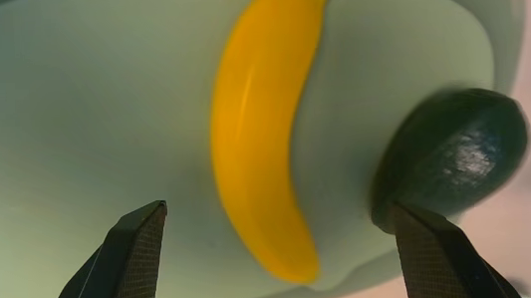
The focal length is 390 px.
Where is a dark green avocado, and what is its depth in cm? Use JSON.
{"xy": [460, 146], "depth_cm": 18.6}
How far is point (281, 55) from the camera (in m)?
0.157
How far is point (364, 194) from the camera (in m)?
0.213
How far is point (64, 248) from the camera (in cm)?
17.3
